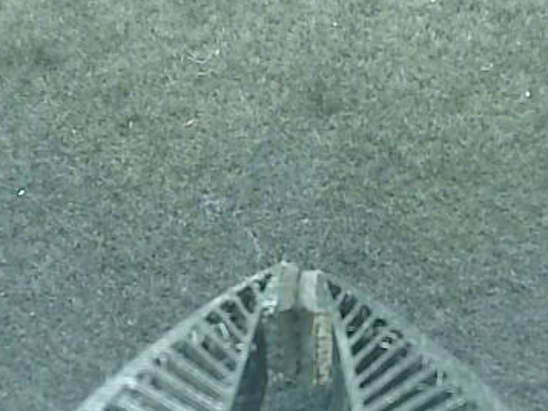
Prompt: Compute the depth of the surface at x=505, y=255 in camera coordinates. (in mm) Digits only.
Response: 133

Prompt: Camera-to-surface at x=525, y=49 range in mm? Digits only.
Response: 138

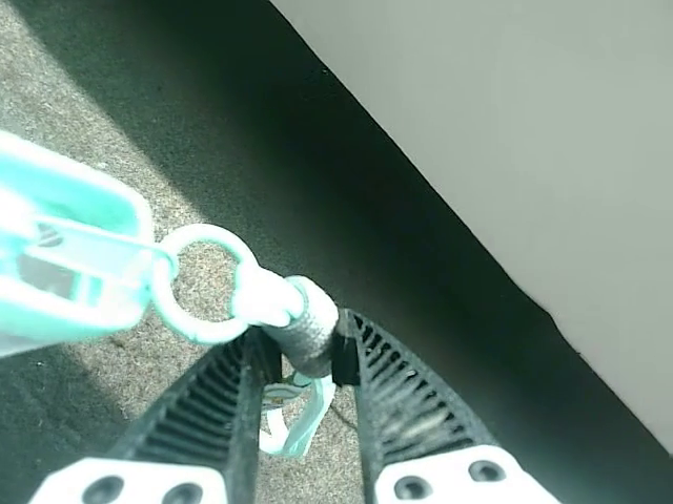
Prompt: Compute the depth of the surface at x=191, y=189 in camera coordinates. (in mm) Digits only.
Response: 291

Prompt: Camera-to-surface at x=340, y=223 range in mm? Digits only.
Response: 333

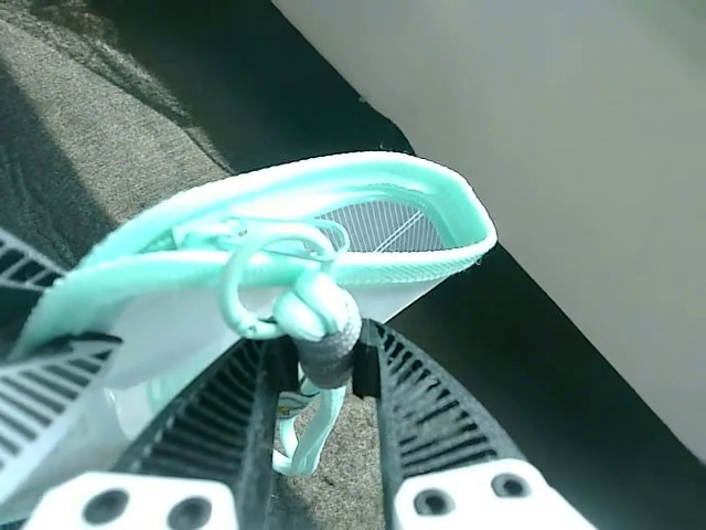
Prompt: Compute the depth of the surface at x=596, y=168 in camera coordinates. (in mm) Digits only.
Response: 369

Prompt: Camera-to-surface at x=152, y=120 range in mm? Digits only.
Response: 424

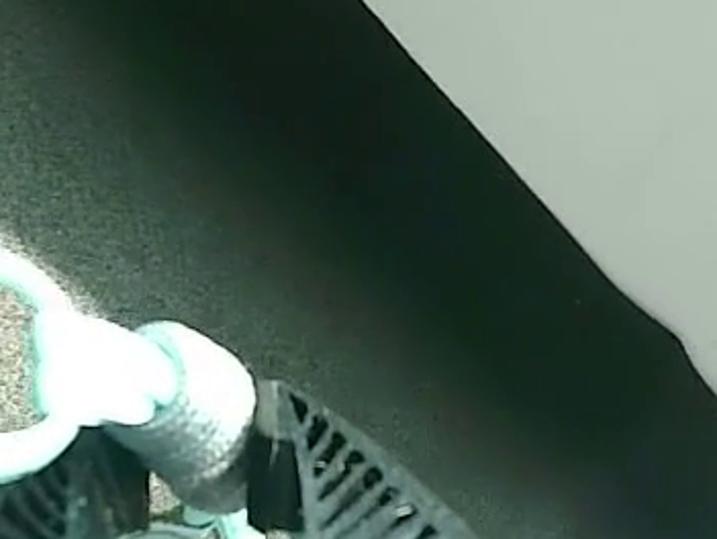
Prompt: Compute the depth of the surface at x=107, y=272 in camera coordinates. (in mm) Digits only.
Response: 260

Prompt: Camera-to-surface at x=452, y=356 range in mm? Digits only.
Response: 315

